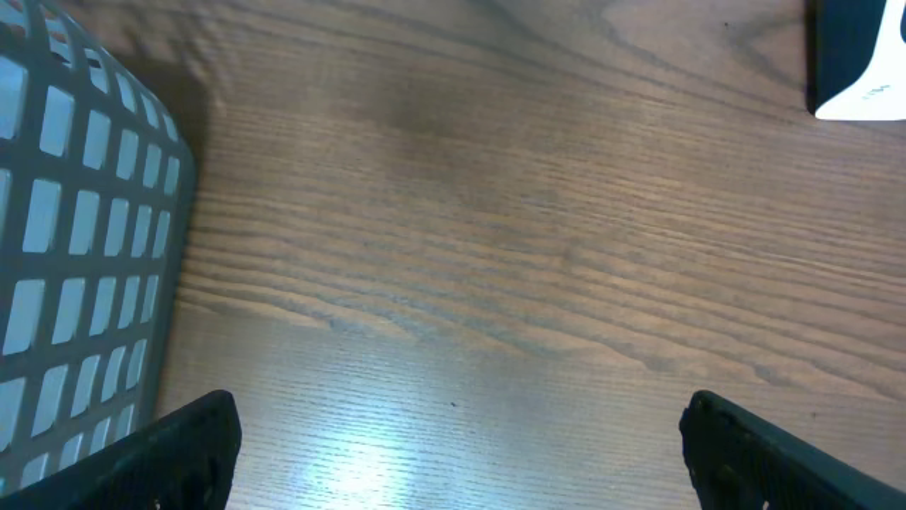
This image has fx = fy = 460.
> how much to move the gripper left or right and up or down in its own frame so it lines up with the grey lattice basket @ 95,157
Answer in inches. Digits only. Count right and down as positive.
(-5.8, -1.0)
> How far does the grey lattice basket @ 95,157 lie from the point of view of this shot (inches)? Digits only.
7.4
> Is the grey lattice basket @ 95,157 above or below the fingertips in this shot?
above
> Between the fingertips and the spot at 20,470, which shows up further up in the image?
the fingertips
